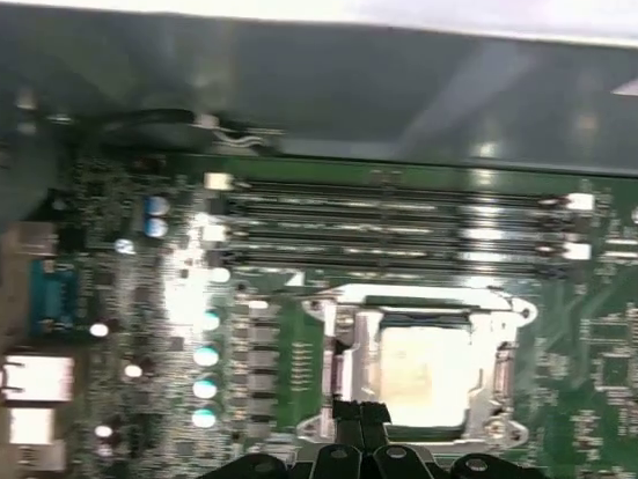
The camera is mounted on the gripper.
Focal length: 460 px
In the real scene, the metal-framed socket at pixel (356, 356) and the cpu at pixel (425, 367) are separated by 30 mm, point to point.
The camera sees the metal-framed socket at pixel (356, 356) at a depth of 197 mm.
The scene depth at the cpu at pixel (425, 367) is 197 mm.
Measured in 3D, the distance from the point at (308, 236) to the point at (189, 240) is 52 mm.
The point at (417, 181) sits deeper in the scene than the point at (593, 138), by 59 mm.
